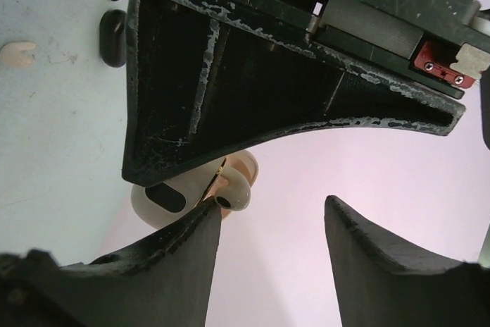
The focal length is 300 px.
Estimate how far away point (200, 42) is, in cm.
9.1
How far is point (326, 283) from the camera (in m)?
0.77
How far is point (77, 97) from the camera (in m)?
0.34
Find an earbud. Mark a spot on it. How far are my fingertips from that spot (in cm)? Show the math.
Where the fingertips would meet: pixel (269, 194), depth ≈ 14.9 cm
Earbud: pixel (232, 194), depth ≈ 14.5 cm
Ahead = object depth - fingertip depth = 14.5 - 14.9 = -0.4 cm
Right of the fingertips ≈ -1.8 cm
Down from the fingertips ≈ 0.0 cm
Distance = √(ahead² + right² + down²) = √((-0.4)² + (-1.8)² + 0.0²) = 1.8 cm
